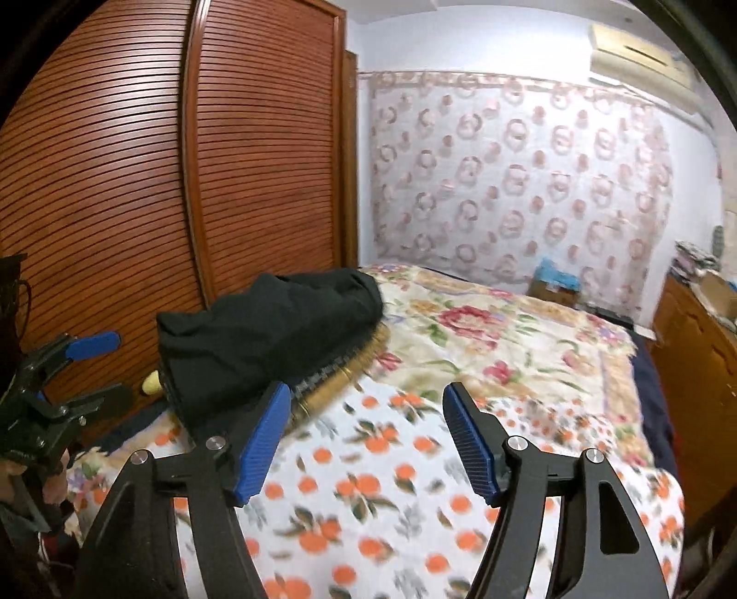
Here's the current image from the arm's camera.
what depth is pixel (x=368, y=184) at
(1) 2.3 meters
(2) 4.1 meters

(1)

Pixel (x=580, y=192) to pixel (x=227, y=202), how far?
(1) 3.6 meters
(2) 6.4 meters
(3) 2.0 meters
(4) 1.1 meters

(3)

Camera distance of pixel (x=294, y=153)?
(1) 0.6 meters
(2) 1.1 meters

(2)

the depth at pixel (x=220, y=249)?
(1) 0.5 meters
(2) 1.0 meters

(2)

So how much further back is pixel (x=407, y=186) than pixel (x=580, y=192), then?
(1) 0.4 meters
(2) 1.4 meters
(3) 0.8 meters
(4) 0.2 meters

(3)

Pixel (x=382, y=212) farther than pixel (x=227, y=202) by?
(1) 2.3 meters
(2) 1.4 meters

(2)

